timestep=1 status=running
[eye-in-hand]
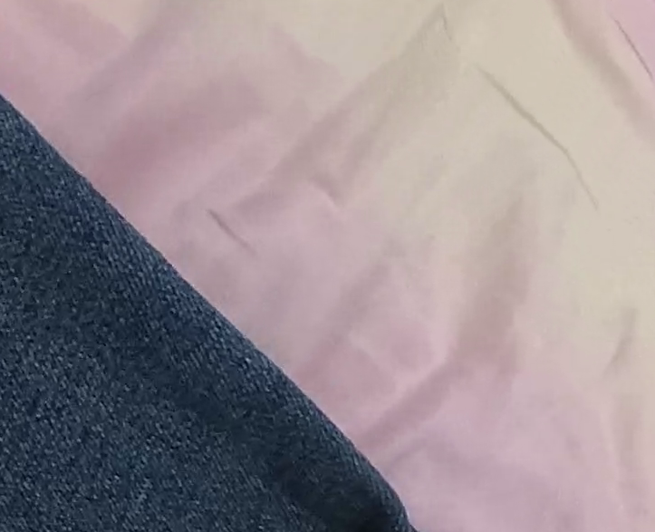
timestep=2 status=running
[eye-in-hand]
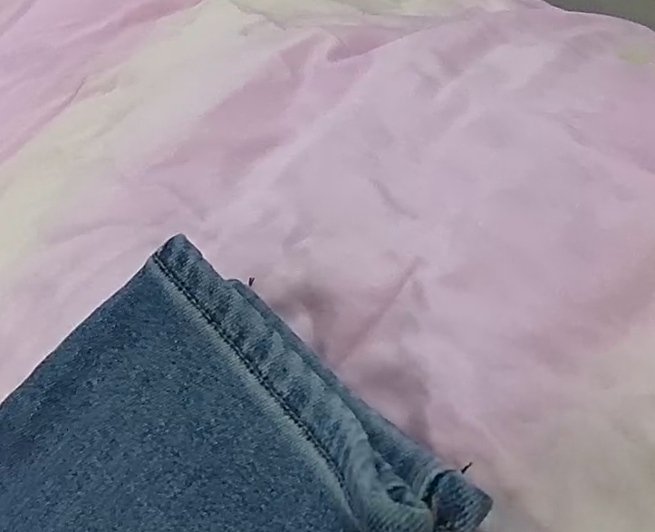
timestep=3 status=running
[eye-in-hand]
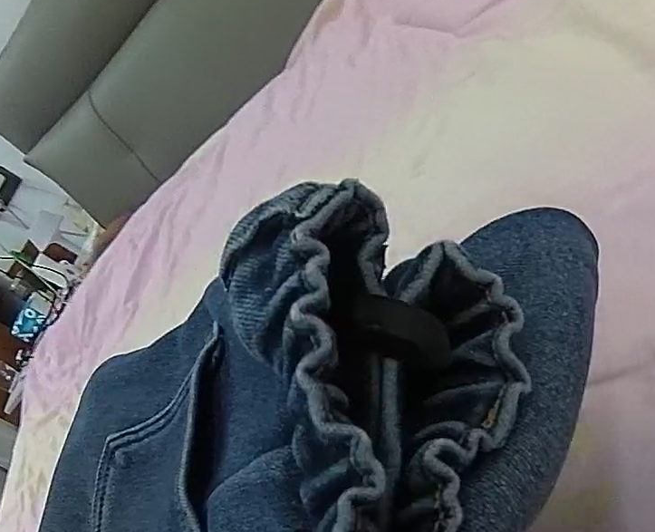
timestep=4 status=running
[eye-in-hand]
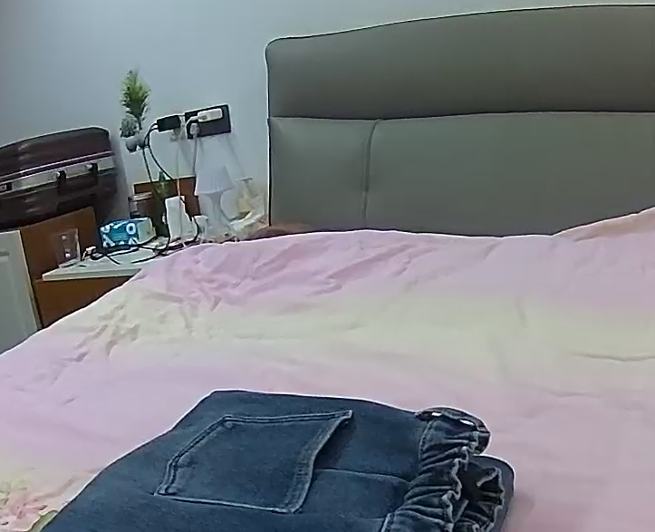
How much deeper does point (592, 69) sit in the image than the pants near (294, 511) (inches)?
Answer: 31 inches
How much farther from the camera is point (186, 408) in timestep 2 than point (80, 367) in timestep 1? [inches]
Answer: 3 inches
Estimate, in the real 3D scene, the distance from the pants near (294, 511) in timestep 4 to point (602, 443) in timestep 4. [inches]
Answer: 9 inches
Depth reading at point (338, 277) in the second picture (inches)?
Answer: 10 inches
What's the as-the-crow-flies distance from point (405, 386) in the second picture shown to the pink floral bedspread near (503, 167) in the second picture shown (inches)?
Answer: 4 inches
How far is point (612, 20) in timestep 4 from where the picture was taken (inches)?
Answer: 48 inches
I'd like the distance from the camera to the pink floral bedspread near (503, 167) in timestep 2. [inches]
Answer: 10 inches
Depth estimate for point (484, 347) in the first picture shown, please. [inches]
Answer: 8 inches
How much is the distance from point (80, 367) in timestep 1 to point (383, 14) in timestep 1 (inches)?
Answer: 6 inches
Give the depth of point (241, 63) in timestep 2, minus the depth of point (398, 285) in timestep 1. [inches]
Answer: 7 inches
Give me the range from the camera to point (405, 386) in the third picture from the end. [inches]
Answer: 8 inches
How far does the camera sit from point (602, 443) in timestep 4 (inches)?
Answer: 19 inches
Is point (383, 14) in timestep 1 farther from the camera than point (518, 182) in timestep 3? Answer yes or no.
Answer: no
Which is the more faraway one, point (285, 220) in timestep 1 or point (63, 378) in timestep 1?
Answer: point (285, 220) in timestep 1
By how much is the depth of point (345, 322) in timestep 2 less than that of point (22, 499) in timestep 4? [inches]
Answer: 12 inches
